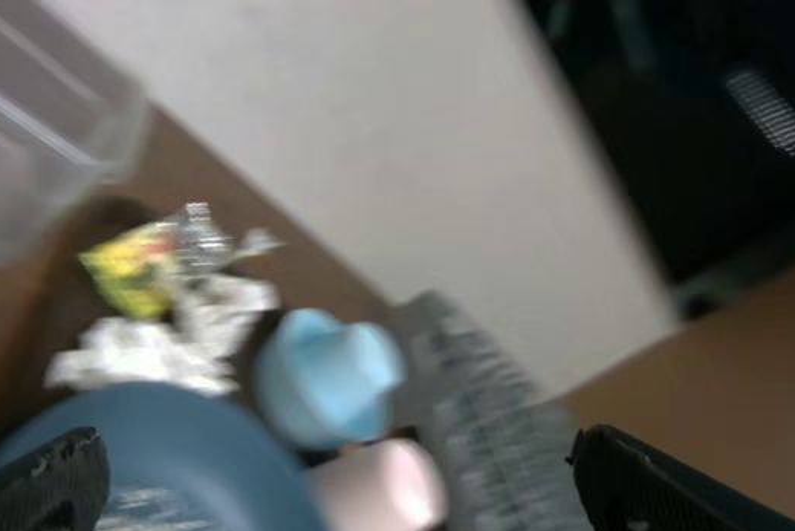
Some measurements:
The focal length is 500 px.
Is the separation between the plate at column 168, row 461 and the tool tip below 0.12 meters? no
